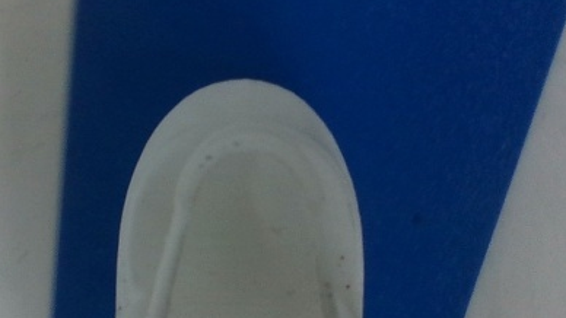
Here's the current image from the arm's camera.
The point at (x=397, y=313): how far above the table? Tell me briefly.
It's 0 millimeters up.
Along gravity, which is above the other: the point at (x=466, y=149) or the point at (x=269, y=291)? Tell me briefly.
The point at (x=269, y=291) is higher.
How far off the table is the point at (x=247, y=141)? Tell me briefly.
It's 23 millimeters up.
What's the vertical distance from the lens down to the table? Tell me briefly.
It's 148 millimeters up.
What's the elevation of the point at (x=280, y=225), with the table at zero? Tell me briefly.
Its height is 30 millimeters.
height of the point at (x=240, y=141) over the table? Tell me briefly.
It's 23 millimeters up.
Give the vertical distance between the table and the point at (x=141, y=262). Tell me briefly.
It's 28 millimeters up.
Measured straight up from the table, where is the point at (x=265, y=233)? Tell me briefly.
It's 31 millimeters up.
